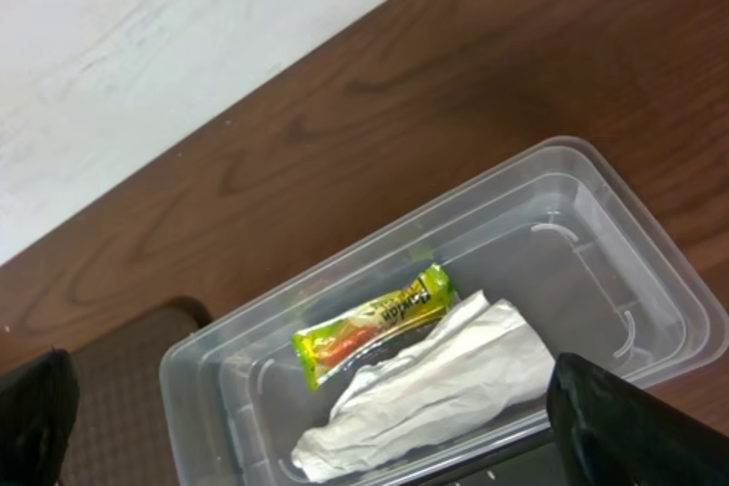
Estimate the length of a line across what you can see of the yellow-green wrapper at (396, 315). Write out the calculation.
Real size: about 12.9 cm
Endpoints: (303, 362), (453, 287)
Apparent size = sqrt((453 - 303)^2 + (362 - 287)^2) = 168 px
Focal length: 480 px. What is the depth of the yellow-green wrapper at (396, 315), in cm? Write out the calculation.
Distance from the camera = focal length * real size / apparent size = 480 * 12.9 / 168 = 36.9 cm
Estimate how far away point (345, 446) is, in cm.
34.4
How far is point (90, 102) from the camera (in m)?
0.477
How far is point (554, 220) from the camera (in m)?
0.342
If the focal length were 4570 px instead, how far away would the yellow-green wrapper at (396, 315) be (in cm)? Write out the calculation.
Distance from the camera = focal length * real size / apparent size = 4570 * 12.9 / 168 = 350.9 cm
